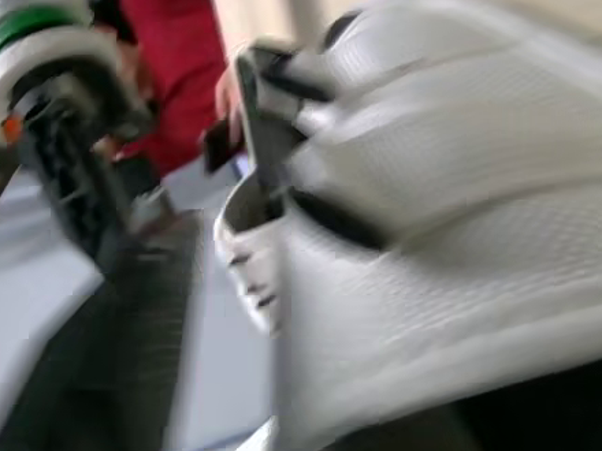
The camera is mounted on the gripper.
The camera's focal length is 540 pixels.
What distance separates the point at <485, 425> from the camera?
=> approx. 72 millimeters
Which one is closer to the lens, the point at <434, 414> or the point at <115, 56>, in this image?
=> the point at <434, 414>
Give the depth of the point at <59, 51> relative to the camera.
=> approx. 216 millimeters
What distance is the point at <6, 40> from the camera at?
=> approx. 222 millimeters
